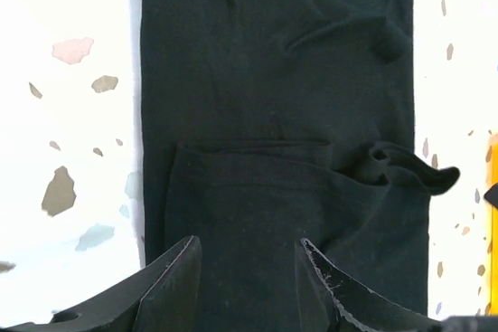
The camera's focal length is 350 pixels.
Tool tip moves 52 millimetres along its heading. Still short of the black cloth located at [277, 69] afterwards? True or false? True.
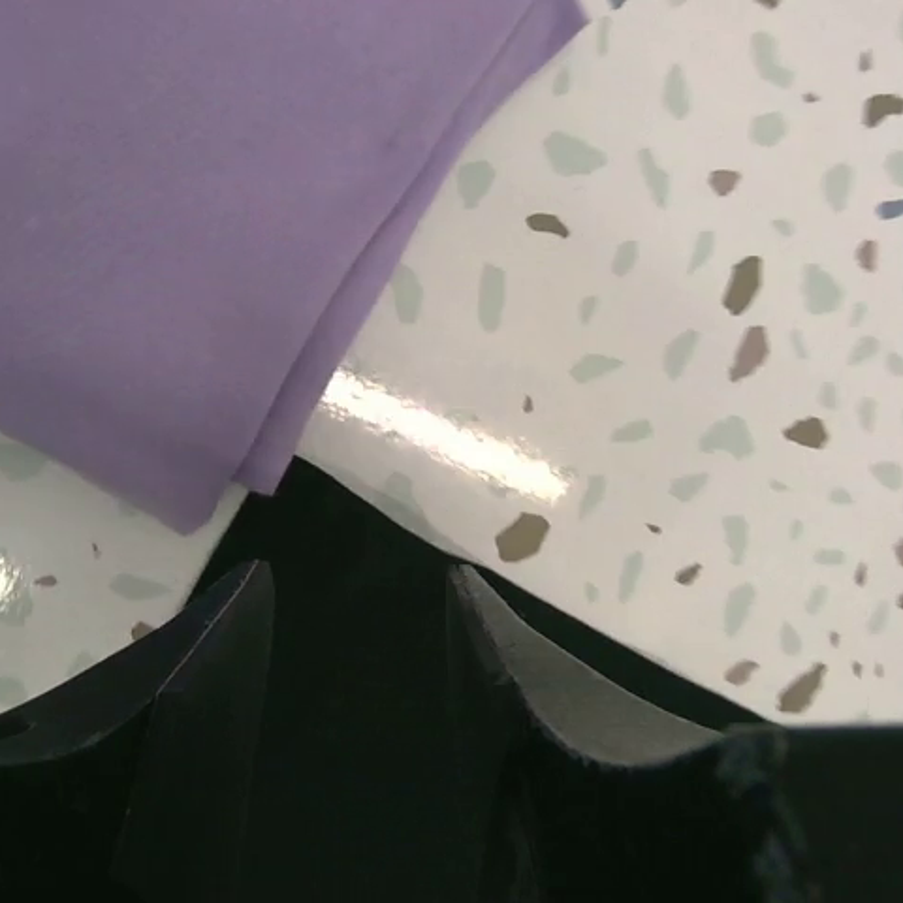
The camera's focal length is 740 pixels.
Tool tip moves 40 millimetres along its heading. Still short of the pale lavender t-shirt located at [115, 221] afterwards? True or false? True.
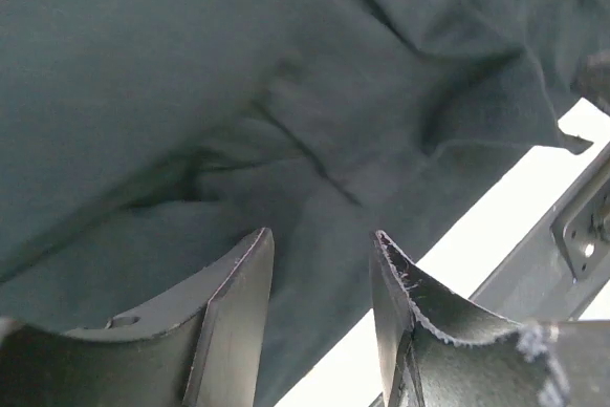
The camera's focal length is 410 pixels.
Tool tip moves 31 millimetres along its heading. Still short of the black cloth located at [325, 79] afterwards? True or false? True.
